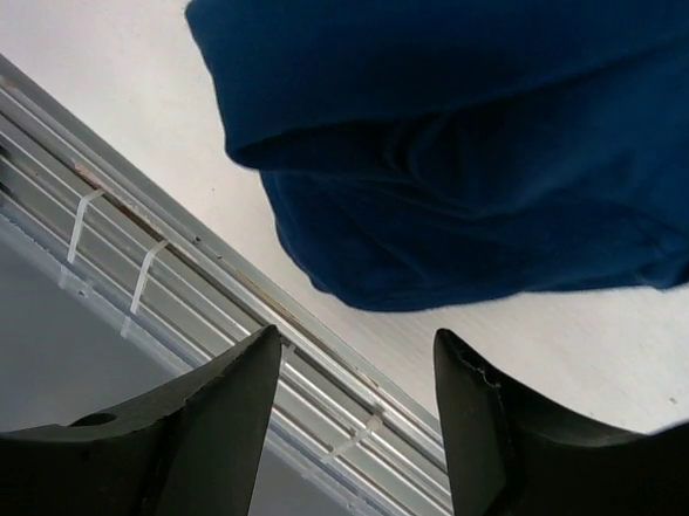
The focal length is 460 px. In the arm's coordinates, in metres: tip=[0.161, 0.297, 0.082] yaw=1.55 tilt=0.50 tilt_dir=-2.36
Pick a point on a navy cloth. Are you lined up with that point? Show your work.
Navy cloth: pixel (504, 169)
Going straight down, the gripper lands at: (402, 273)
Error right in the image: about 0.039 m
Error up in the image: about 0.062 m
Image right, in the arm's axes = (cos(yaw), sin(yaw)) = (cos(1.55), sin(1.55)) = (0.021, 1.000)
Image up, in the arm's axes = (-sin(yaw), cos(yaw)) = (-1.000, 0.021)
Move = error right * image right + error up * image up = 0.039 * (0.021, 1.000) + 0.062 * (-1.000, 0.021) = (-0.061, 0.040) m
Goal = tip + move = (0.161, 0.297) + (-0.061, 0.040) = (0.100, 0.337) m
Length of the move = sqrt((-0.061)^2 + 0.040^2) = 0.073 m
Lined up (within 0.02 m)? 0.073 >= 0.02, so no
